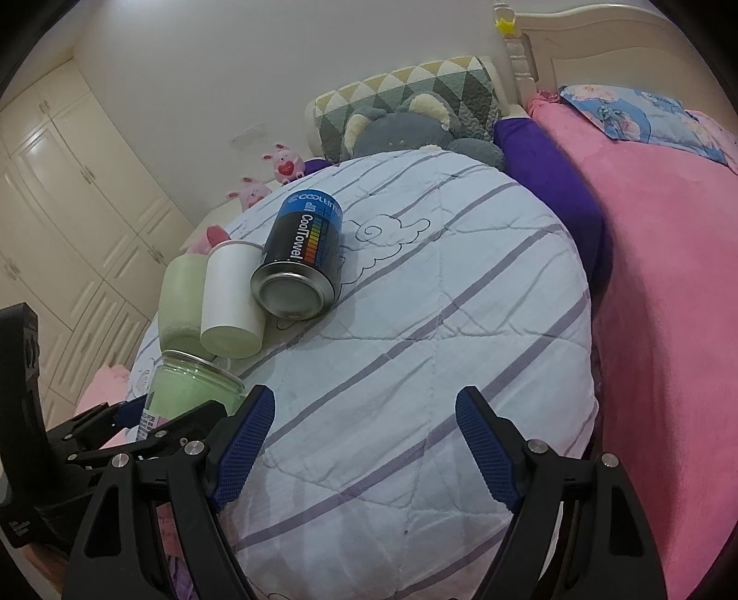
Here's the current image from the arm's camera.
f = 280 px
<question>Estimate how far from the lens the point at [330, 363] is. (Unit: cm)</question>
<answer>Around 19 cm</answer>
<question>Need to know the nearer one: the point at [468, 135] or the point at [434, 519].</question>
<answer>The point at [434, 519]</answer>
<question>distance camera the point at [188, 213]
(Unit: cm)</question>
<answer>Around 173 cm</answer>
